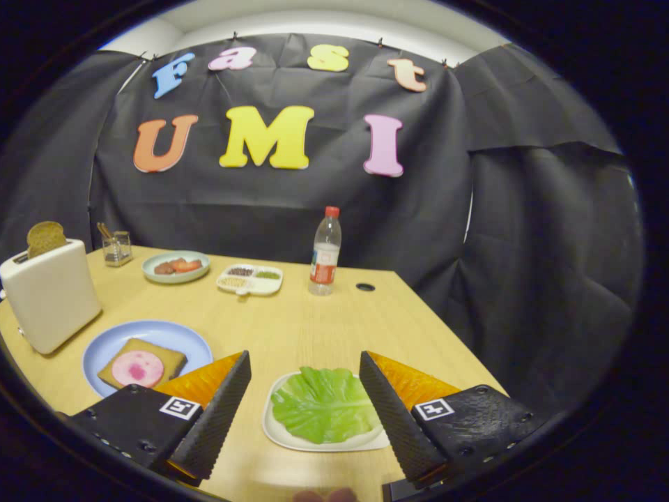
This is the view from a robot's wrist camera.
dist the bread slice seen at (162, 355) to the leafy greens seen at (323, 404)? -> 8.6 in
How far away does the bread slice seen at (162, 355) sit from the point where this was shot? -> 7.6 in
Need depth of point (346, 226) from the camera. -> 34.8 in
